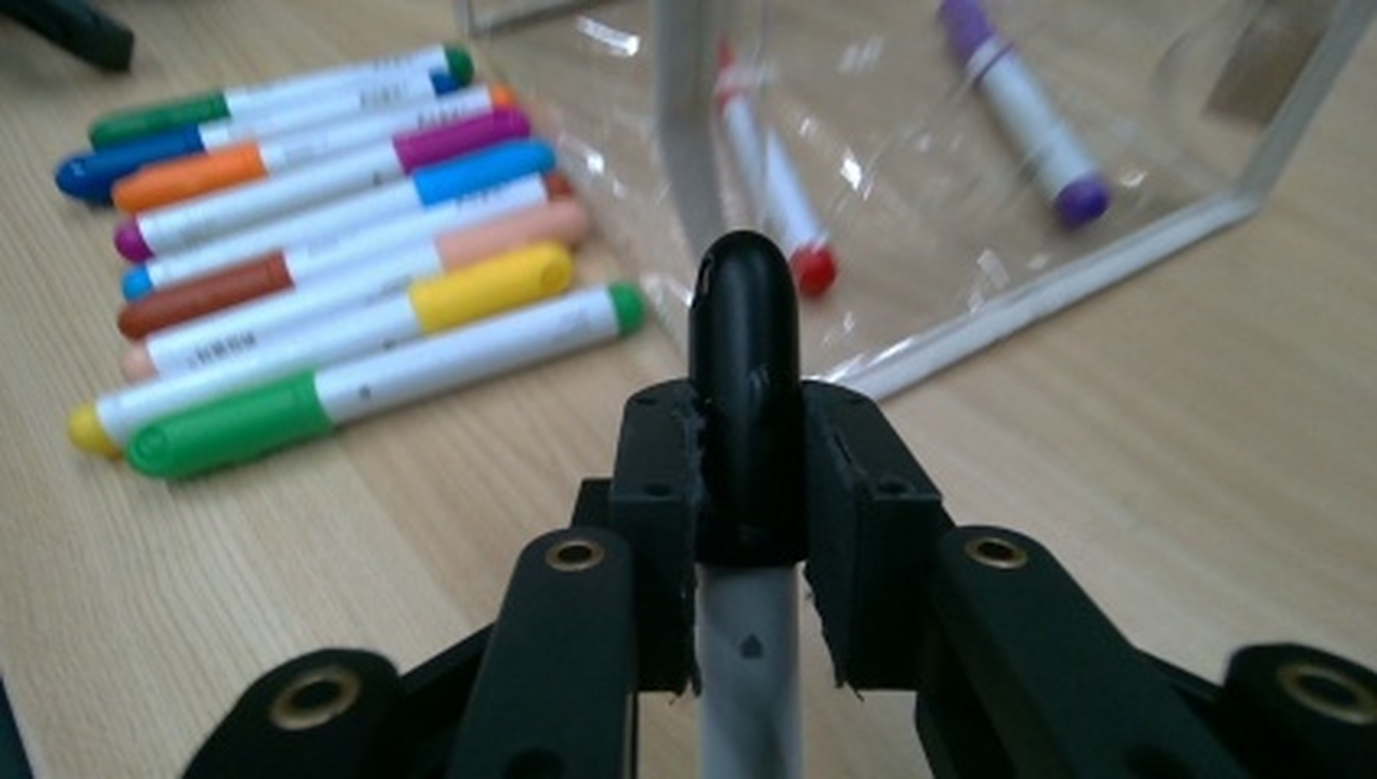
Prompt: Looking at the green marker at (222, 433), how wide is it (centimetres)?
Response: 1.5 cm

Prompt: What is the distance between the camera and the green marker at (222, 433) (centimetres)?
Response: 17.5 cm

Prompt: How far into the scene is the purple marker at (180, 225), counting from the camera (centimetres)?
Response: 21.9 cm

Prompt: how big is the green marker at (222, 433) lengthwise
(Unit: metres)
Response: 0.133 m

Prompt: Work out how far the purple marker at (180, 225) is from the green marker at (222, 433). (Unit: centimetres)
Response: 8.7 cm

